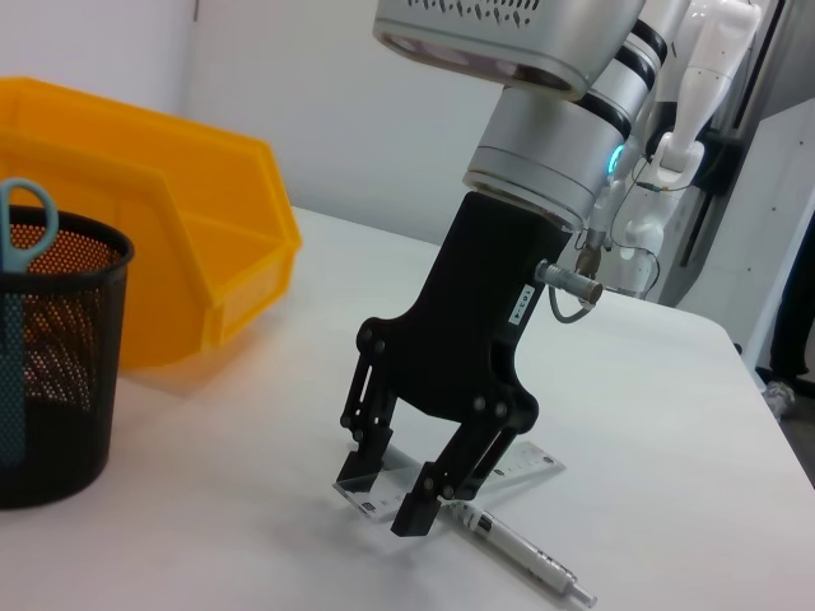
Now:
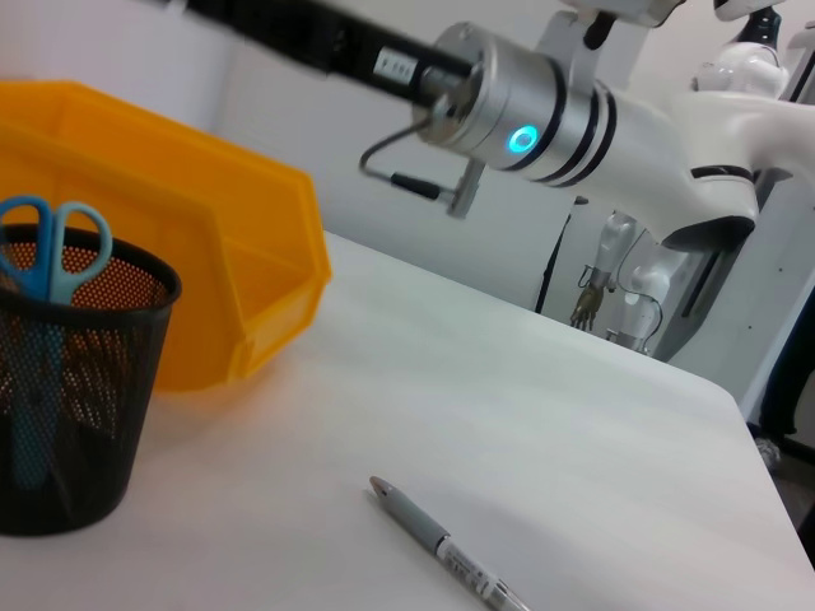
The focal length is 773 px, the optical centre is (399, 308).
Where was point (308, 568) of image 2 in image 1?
[293, 518]
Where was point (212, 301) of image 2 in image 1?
[175, 270]
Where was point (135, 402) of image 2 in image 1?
[100, 369]
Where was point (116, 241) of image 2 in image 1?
[64, 214]
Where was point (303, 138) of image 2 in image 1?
[272, 118]
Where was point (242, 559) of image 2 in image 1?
[225, 515]
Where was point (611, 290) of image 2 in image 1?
[608, 249]
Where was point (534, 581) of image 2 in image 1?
[522, 513]
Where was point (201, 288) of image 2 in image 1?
[163, 259]
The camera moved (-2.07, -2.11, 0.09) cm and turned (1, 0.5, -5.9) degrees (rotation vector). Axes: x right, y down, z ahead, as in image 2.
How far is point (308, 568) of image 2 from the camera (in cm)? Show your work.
In image 1: (293, 518)
Lens distortion: small
With the camera's turn undone = (293, 518) rotated by (-1, -0.5, 5.9) degrees = (264, 520)
Parallax in y = 520 - 568 = -48 px
Pixels from centre = 520 - 308 = 212 px
Depth = (focal length * move down - pixels from centre * move ahead) / parallax = (773 * (-2.11) - 212 * 0.09) / (-48) = (-1631.03 - 19.08) / (-48) = -1650.11 / (-48) = 34.4 cm
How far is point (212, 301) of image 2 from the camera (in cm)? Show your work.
In image 1: (175, 270)
Lens distortion: small
With the camera's turn undone = (175, 270) rotated by (-1, -0.5, 5.9) degrees = (172, 260)
Parallax in y = 260 - 301 = -41 px
Pixels from centre = 260 - 308 = -48 px
Depth = (focal length * move down - pixels from centre * move ahead) / parallax = (773 * (-2.11) - (-48) * 0.09) / (-41) = (-1631.03 - (-4.32)) / (-41) = -1626.71 / (-41) = 39.7 cm
